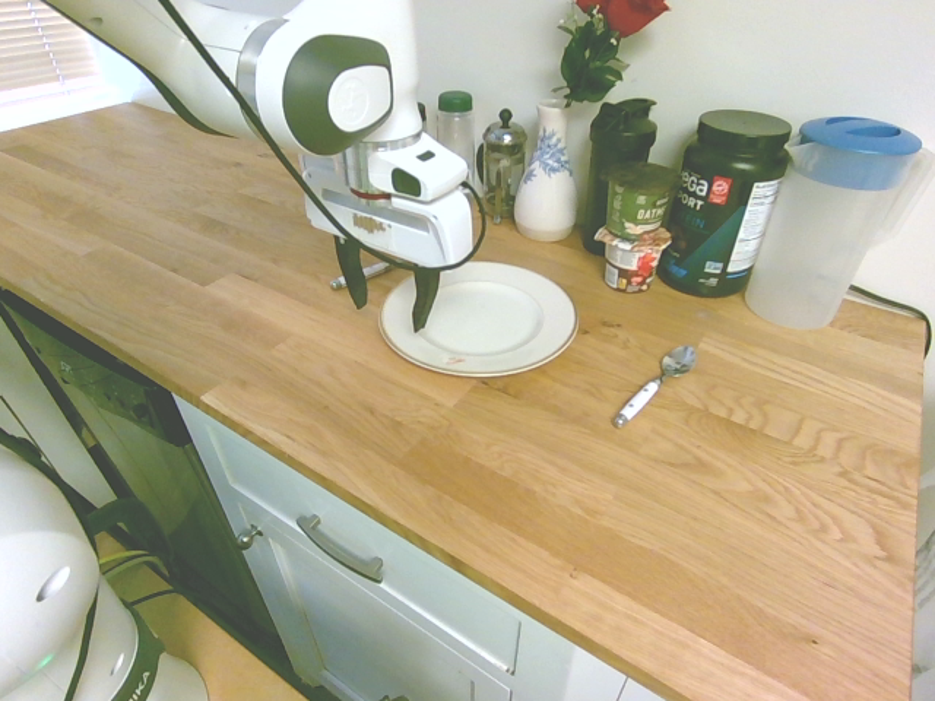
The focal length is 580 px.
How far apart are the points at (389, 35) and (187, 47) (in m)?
0.15
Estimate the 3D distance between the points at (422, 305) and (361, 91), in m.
0.25
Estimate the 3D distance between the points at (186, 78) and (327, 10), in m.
0.12
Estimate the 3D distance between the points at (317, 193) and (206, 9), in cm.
20.0
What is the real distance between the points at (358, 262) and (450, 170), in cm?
18.1
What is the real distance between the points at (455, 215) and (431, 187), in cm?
4.0
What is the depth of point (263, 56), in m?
0.41
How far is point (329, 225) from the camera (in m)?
0.63
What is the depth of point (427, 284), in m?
0.61
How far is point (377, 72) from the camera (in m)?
0.44
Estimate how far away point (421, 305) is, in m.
0.63
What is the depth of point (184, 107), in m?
0.46
